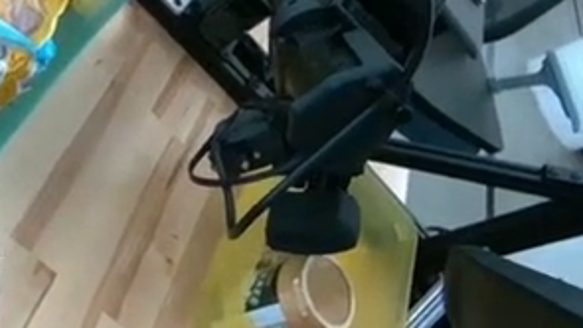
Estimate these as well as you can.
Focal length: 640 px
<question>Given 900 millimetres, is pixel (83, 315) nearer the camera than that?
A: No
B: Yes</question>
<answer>B</answer>
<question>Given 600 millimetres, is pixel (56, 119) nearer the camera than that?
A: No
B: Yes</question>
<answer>B</answer>
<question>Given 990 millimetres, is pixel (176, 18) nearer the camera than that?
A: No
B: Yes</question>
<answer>B</answer>
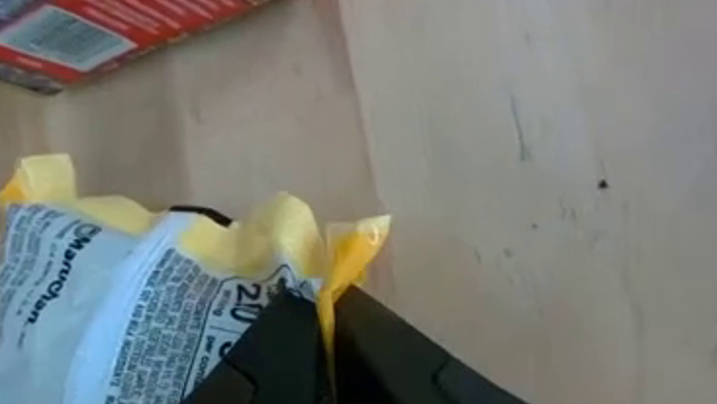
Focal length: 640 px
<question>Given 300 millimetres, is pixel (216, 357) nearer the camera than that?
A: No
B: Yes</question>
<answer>B</answer>
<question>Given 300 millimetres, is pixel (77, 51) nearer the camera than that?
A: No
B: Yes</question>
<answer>B</answer>
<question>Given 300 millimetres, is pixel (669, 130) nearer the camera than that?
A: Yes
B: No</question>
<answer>A</answer>
